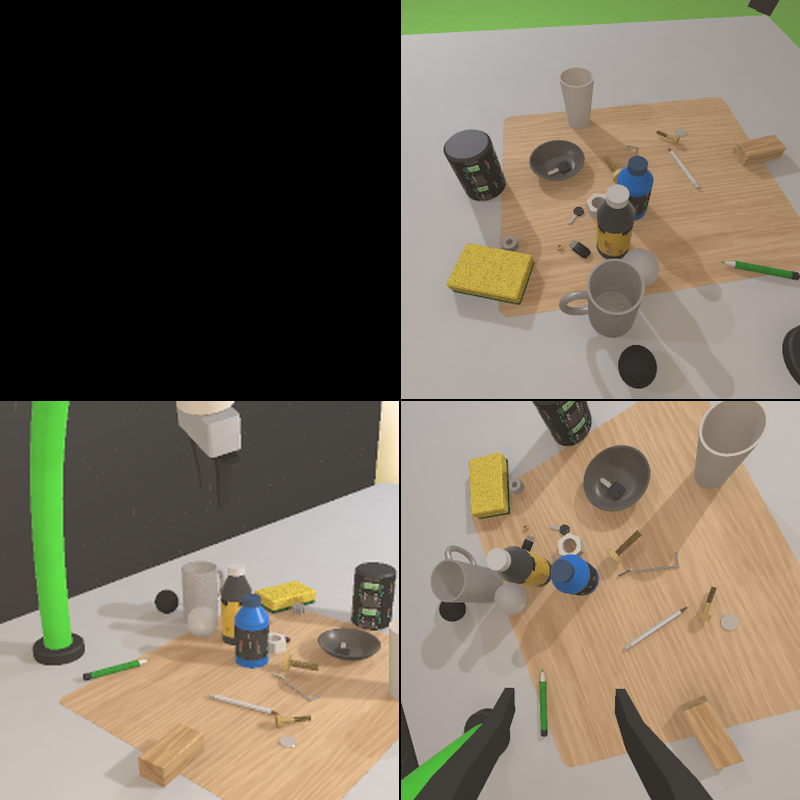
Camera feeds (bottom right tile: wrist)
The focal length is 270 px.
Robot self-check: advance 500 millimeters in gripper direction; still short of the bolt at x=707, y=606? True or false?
False

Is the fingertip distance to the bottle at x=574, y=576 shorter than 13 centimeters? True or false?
False

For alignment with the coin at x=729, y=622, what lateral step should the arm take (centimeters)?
Right: 24.0 centimeters

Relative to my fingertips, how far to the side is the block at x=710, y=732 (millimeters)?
Right: 200 millimeters

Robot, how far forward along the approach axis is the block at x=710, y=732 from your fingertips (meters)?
About 0.199 meters

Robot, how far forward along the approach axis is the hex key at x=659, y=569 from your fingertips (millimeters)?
About 293 millimeters

